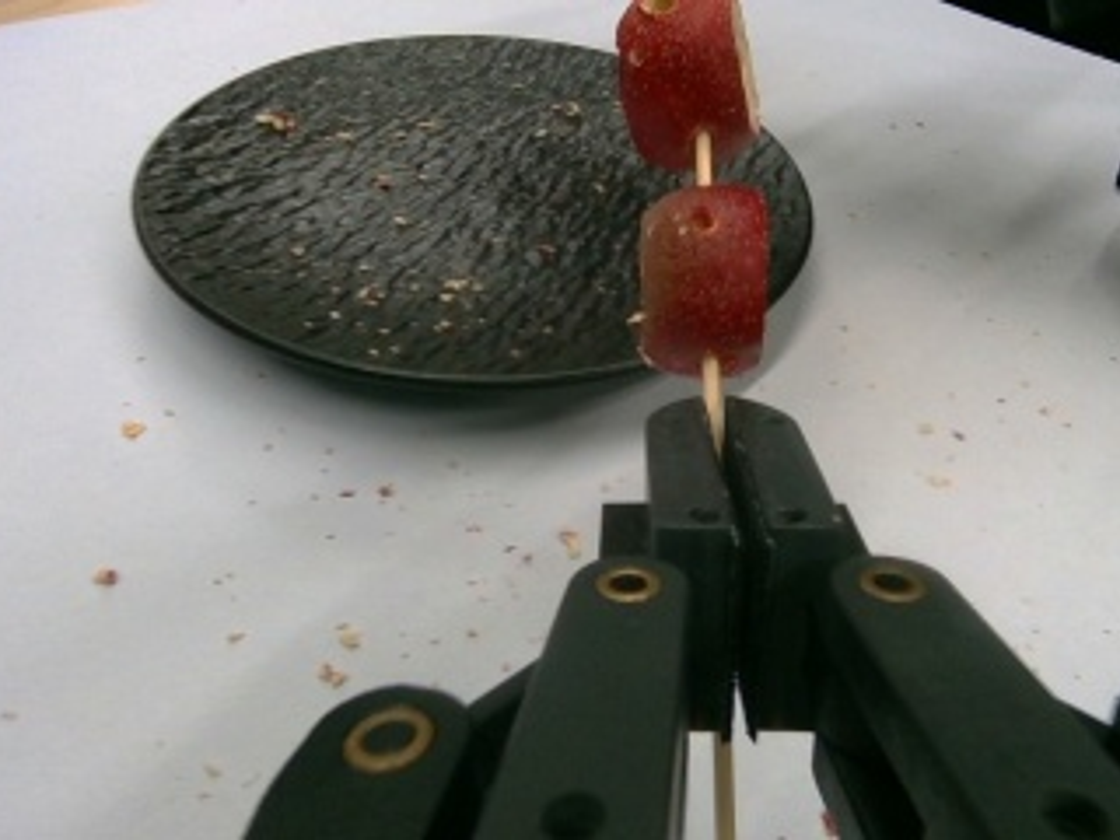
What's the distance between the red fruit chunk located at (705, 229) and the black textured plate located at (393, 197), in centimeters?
18.3
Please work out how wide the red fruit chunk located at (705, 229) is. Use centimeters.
1.7
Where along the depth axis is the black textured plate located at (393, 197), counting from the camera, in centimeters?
25.0
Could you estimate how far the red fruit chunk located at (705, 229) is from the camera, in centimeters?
9.7
